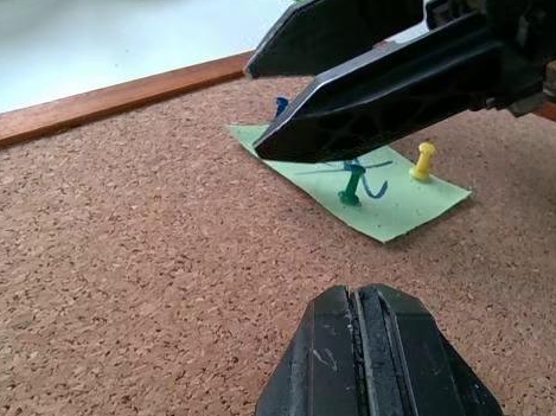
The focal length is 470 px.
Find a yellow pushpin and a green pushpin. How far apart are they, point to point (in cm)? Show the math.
Yellow pushpin: at (419, 171), depth: about 17.8 cm
Green pushpin: at (347, 197), depth: about 15.9 cm
Gap in the image plane: about 3.1 cm
Depth gap = 17.8 - 15.9 = 1.9 cm
Total distance = sqrt(gap in the image plane^2 + depth gap^2) = sqrt(3.1^2 + 1.9^2) = 3.6 cm
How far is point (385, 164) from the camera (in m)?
0.18
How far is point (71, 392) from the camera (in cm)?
9.5
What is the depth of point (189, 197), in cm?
15.0
